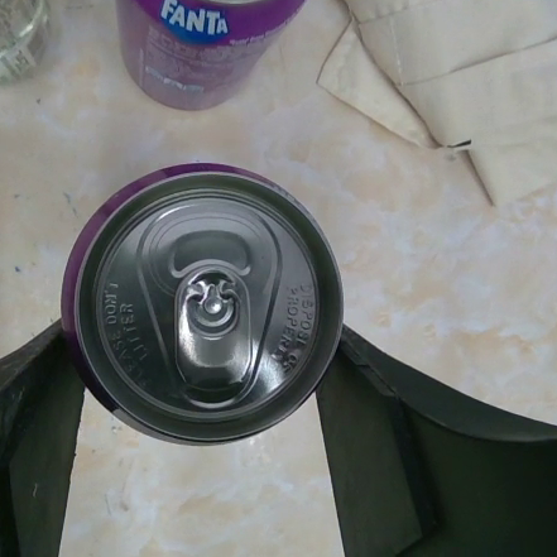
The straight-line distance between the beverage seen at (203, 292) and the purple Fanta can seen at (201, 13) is 87 millimetres.
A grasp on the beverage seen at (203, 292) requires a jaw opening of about 59 millimetres.
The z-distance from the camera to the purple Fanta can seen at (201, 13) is 142 millimetres.
